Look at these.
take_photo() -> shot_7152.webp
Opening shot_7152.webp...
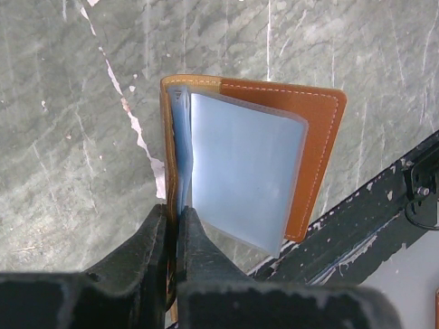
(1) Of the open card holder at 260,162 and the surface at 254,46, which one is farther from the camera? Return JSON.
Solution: {"value": "surface at 254,46"}
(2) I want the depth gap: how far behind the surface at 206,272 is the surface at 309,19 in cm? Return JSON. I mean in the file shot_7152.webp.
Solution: {"value_cm": 23.2}
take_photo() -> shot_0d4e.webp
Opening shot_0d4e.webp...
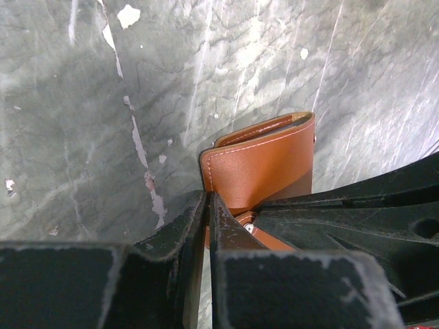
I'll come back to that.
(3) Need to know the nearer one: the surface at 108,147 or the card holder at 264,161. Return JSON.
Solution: {"value": "surface at 108,147"}
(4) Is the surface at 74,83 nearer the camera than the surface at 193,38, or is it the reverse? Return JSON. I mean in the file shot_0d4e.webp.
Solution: {"value": "surface at 74,83"}
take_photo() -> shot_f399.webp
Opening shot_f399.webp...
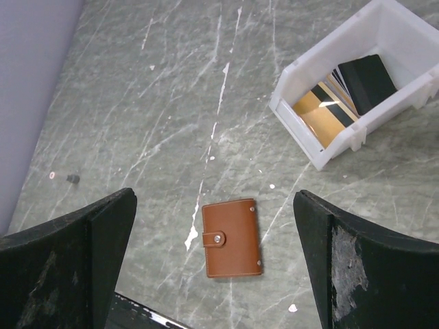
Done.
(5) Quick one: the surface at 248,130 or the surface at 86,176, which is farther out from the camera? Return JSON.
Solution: {"value": "surface at 86,176"}
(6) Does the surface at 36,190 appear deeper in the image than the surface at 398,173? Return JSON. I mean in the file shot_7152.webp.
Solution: {"value": false}
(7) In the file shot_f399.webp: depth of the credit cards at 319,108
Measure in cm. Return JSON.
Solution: {"value_cm": 36.8}
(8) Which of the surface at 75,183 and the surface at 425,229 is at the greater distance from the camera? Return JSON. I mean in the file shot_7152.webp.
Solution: {"value": "surface at 425,229"}
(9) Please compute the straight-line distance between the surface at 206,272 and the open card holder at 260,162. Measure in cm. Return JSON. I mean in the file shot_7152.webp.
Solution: {"value_cm": 9.8}
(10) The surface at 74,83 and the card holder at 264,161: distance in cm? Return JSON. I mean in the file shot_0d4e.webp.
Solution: {"value_cm": 9.8}
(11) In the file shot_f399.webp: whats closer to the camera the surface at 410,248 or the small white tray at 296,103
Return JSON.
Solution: {"value": "surface at 410,248"}
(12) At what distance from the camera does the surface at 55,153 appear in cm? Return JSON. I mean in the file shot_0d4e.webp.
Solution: {"value_cm": 9.8}
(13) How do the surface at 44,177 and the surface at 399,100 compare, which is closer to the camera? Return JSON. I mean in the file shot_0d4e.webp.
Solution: {"value": "surface at 44,177"}
